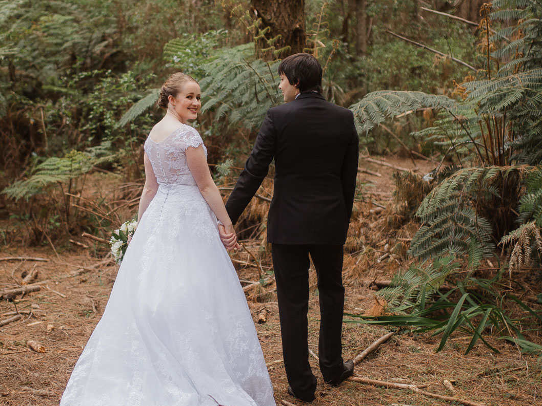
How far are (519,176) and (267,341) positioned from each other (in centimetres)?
248

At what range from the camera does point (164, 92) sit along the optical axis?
412cm

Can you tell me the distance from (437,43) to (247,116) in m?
5.57

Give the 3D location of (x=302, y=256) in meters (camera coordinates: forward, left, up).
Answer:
(4.02, -0.19, -0.32)

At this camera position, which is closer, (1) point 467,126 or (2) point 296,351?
(2) point 296,351

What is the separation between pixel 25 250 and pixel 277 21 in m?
3.83

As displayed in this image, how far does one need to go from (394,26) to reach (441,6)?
1.48 m

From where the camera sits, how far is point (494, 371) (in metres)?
4.45

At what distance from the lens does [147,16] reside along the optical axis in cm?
1003

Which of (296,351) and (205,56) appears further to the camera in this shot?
(205,56)

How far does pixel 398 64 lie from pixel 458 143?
18.3 ft

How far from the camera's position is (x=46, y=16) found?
10306 mm

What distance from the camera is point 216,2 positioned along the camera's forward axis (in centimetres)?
956

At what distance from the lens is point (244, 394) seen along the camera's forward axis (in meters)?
3.73

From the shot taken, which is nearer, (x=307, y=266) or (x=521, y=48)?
(x=307, y=266)

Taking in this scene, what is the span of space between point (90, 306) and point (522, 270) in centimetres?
370

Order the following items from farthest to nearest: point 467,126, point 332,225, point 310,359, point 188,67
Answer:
point 188,67 > point 467,126 > point 310,359 > point 332,225

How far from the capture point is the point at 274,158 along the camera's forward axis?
4.03 metres

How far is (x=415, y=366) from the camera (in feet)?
15.1

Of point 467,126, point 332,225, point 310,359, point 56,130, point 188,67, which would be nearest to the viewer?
point 332,225

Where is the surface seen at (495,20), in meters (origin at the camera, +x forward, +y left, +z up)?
(6.30, -2.10, 1.72)

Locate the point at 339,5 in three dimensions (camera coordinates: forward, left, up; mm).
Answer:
(12859, -1312, 3824)

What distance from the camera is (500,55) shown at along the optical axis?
19.3ft
